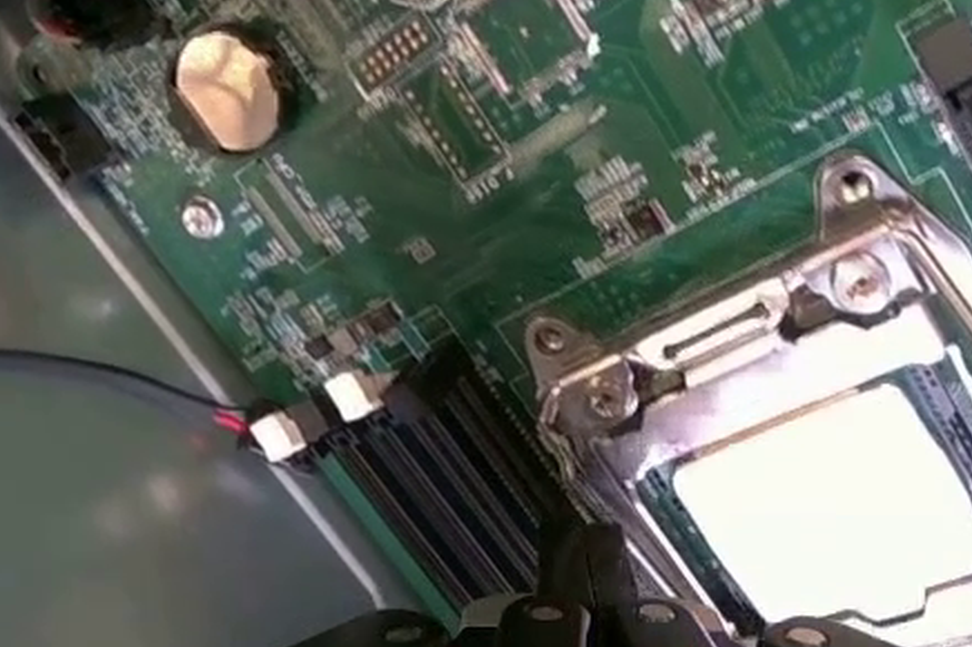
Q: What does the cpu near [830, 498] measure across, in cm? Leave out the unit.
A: 4.2
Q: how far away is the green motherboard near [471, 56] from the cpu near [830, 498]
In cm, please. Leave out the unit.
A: 9.3
